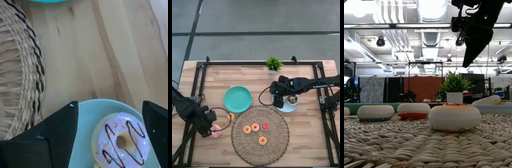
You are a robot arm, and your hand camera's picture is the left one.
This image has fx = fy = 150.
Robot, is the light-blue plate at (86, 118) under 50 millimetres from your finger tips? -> nope
